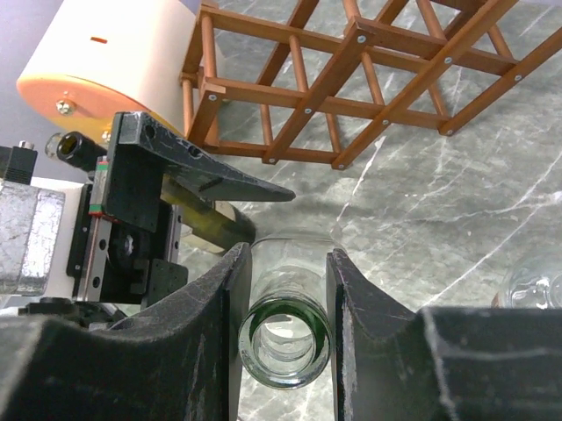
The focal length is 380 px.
Q: Give me the range from the camera to point (175,213).
(a) 11.2 inches
(b) 48.1 inches
(c) 23.2 inches
A: (a)
Q: What's the range from the camera to point (355,331)?
(a) 2.9 inches
(b) 5.8 inches
A: (a)
Q: So how far away from us is point (126,209) in this picture?
(a) 1.4 inches
(b) 8.4 inches
(c) 4.6 inches
(d) 2.5 inches
A: (b)
Q: how far point (355,331) from point (175,213)
(a) 3.7 inches
(b) 14.2 inches
(c) 5.8 inches
(d) 9.1 inches
A: (d)
Q: Given point (453,197) and point (382,314), return the one closer to the camera.
(a) point (382,314)
(b) point (453,197)
A: (a)
